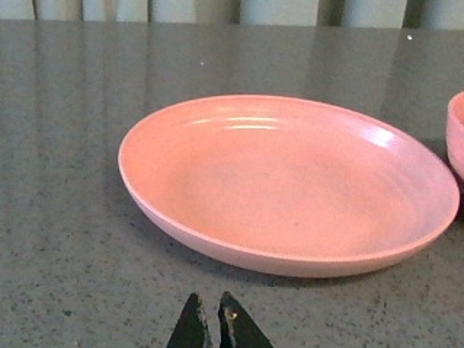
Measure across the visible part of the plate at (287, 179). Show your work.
Physical size ≈ 18.0 cm
Edges: (118, 156), (454, 217)
Apparent size = sqrt((454 - 118)^2 + (217 - 156)^2) = 341 px
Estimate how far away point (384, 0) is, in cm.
71.4
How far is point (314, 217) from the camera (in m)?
0.328
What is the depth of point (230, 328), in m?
0.086
